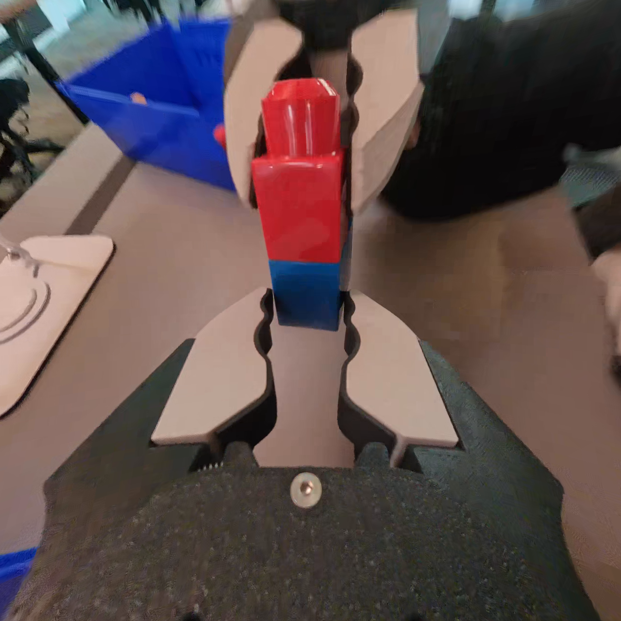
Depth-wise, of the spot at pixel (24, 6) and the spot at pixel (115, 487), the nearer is the spot at pixel (115, 487).
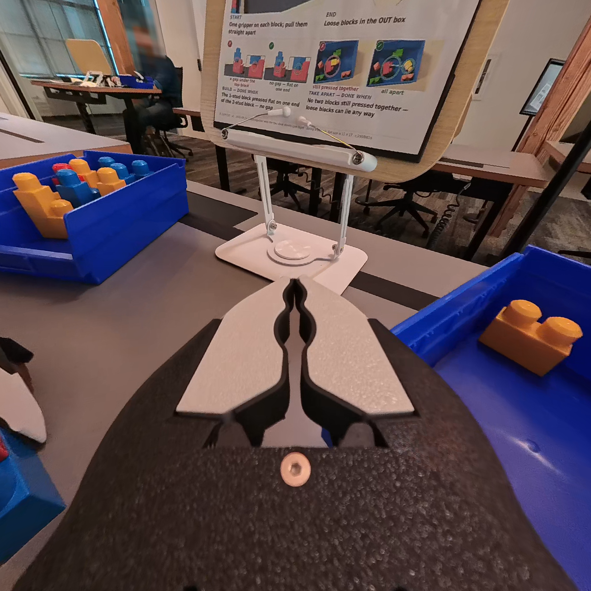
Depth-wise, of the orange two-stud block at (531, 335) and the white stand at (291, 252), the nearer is the orange two-stud block.
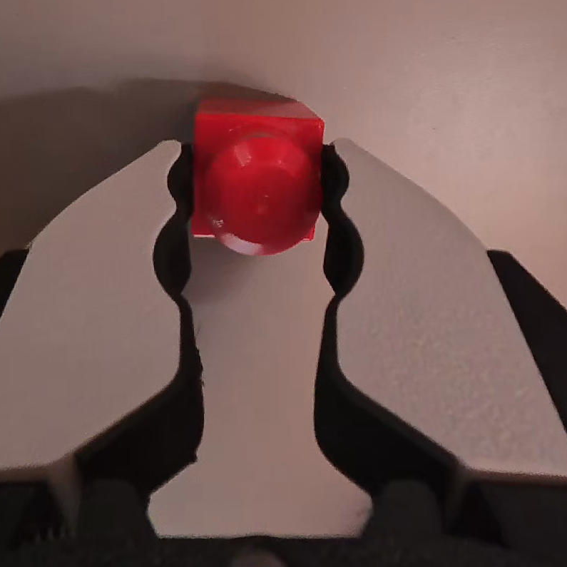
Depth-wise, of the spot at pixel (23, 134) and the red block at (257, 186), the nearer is the red block at (257, 186).
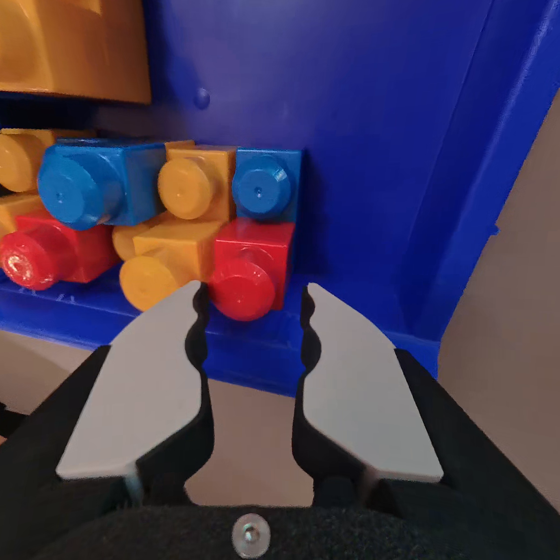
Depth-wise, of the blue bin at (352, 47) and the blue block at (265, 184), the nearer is the blue block.
